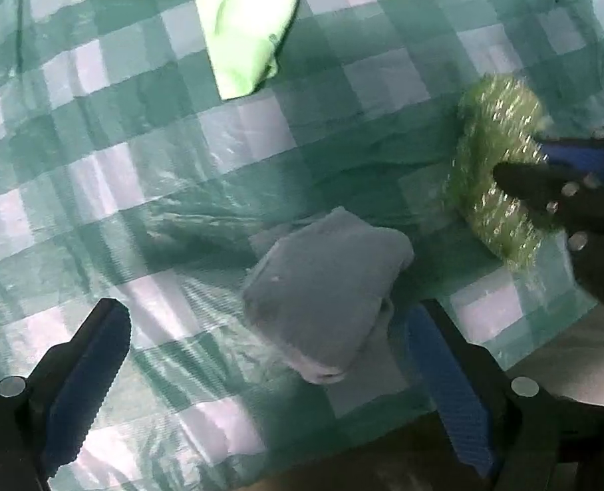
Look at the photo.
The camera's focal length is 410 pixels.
the spot at pixel (132,20) depth ... 16.4 cm
distance the spot at pixel (8,221) to the spot at pixel (140,247) ... 7.0 cm
proximity winner the spot at pixel (191,76) vs the spot at pixel (449,419) ... The spot at pixel (449,419)
estimated depth of the spot at pixel (140,247) ... 16.3 cm
dist the spot at pixel (449,419) to the spot at pixel (132,20) ... 20.5 cm
the spot at pixel (8,221) depth ... 15.5 cm
